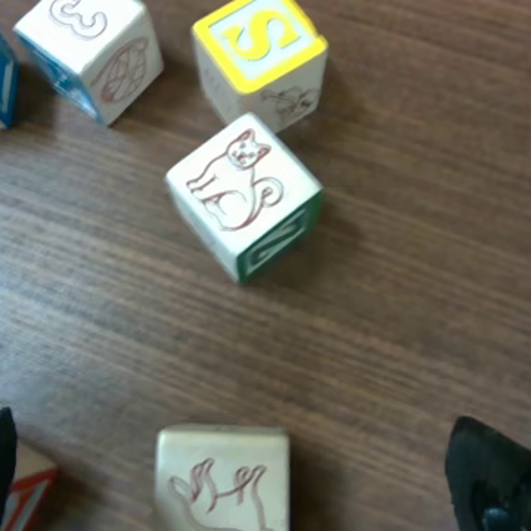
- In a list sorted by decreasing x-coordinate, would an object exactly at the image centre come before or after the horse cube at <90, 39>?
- before
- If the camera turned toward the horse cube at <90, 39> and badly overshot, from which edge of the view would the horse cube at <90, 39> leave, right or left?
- right
